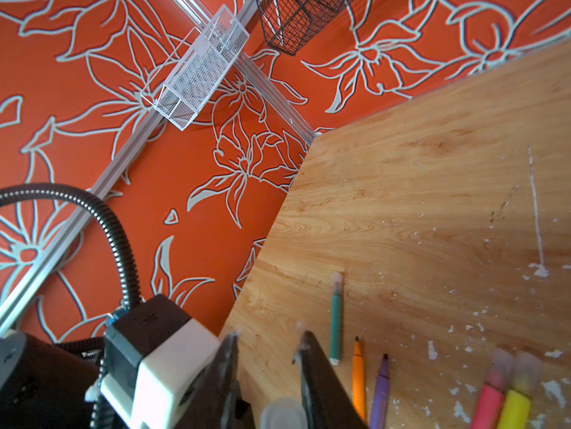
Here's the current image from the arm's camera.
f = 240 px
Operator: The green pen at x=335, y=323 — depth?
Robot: 40.3 cm.
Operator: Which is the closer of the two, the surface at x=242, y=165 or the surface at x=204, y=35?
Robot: The surface at x=204, y=35.
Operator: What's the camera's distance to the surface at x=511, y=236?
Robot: 31.1 cm.
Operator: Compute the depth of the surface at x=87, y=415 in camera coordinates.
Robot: 15.4 cm.
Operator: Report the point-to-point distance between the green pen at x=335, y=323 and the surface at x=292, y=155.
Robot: 57.6 cm.
